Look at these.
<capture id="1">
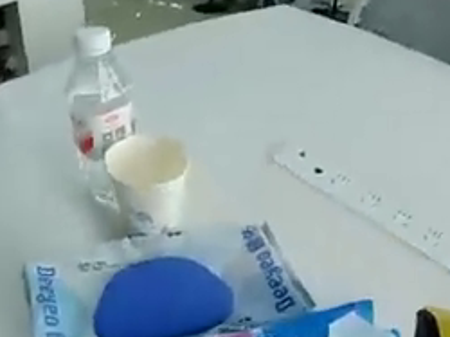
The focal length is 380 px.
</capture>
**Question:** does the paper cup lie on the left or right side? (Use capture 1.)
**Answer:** left

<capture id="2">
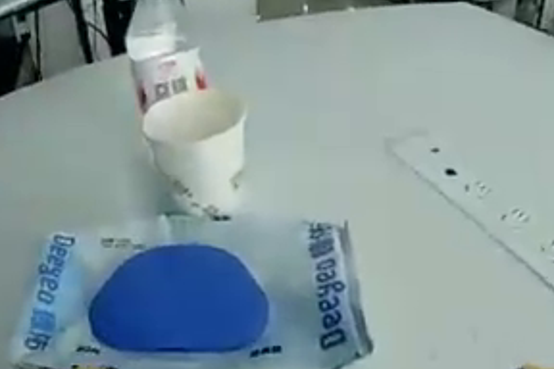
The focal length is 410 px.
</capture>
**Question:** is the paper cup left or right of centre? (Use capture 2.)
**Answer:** left

